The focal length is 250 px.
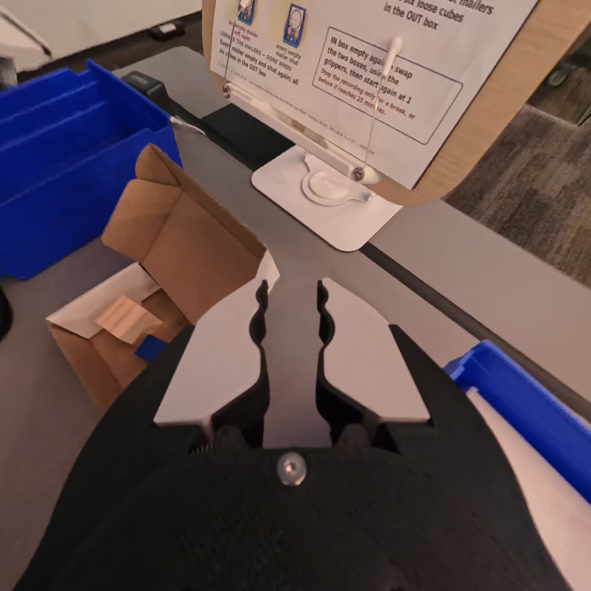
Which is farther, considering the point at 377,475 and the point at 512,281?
the point at 512,281

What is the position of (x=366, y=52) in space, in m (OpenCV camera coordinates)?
(0.058, -0.199, 0.203)

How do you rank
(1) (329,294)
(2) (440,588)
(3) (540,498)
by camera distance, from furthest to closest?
1. (3) (540,498)
2. (1) (329,294)
3. (2) (440,588)

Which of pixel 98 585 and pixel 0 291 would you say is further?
pixel 0 291

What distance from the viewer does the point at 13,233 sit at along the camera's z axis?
0.923 feet

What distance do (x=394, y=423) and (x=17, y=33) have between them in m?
0.311

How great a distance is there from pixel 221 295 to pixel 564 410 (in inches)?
11.58

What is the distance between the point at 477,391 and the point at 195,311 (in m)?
0.290

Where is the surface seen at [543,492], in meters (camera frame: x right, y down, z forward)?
(0.202, 0.161, 0.202)

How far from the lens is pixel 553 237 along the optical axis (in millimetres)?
1300

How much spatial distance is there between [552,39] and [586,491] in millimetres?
333

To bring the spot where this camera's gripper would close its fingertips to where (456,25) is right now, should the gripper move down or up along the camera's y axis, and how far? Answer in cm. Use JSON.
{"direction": "up", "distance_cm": 17.4}

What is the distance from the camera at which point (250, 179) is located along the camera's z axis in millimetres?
424

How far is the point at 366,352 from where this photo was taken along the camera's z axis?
0.083 metres

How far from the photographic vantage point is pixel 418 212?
1.322 feet

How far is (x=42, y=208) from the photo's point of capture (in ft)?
0.938

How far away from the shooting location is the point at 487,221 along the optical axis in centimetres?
132.9

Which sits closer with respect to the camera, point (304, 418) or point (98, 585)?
point (98, 585)

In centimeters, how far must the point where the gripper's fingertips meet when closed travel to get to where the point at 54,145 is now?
52.8

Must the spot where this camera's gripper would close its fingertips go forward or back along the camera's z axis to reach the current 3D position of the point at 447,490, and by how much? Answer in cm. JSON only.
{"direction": "back", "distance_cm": 9.8}

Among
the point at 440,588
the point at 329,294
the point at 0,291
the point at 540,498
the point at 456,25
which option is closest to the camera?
the point at 440,588

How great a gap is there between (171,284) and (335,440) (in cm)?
24.0

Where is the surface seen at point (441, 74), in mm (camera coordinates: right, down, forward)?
(107, -162, 181)

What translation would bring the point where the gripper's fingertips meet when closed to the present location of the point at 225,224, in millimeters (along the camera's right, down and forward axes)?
(-64, -60, 85)

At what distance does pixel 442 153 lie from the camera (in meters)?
0.202

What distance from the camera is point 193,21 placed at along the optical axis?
232.8 centimetres

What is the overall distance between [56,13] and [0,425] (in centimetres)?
298.4
